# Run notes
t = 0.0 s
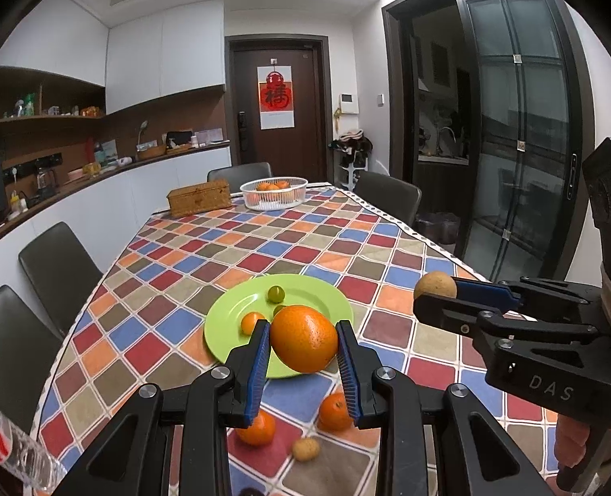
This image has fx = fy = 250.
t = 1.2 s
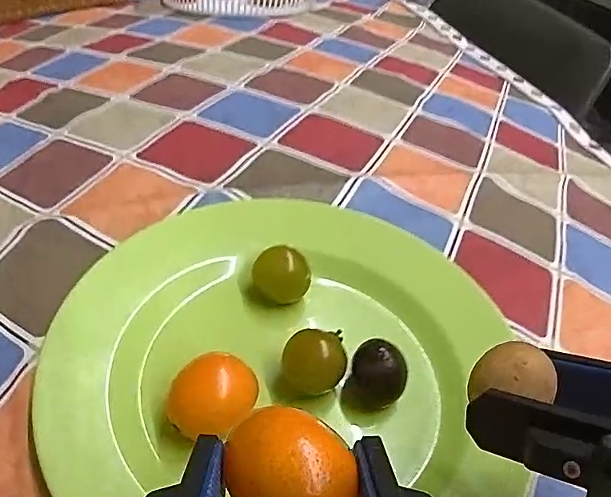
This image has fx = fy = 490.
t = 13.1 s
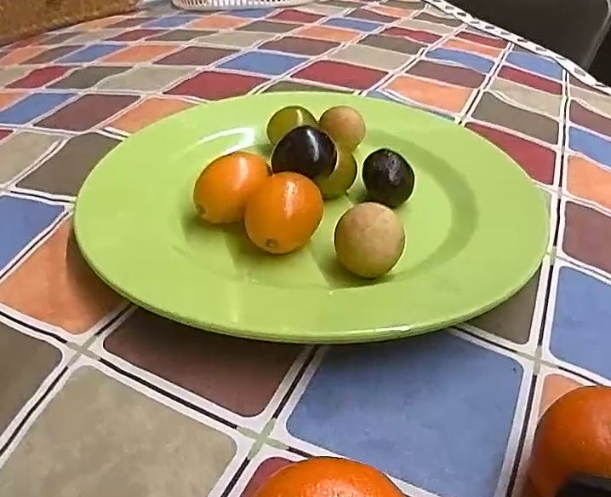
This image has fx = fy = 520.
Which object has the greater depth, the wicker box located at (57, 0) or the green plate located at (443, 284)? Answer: The wicker box
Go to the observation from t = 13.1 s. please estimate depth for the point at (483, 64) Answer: ~0.51 meters
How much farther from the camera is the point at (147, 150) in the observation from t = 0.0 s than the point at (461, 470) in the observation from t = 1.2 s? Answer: 1.42 meters
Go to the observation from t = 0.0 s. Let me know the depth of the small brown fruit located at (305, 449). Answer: ~0.17 meters
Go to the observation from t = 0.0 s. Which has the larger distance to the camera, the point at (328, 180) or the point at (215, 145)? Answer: The point at (328, 180)
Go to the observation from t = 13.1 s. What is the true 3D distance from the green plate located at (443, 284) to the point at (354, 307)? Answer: ~0.04 meters
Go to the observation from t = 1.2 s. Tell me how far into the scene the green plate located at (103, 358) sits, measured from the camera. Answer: ~0.19 meters
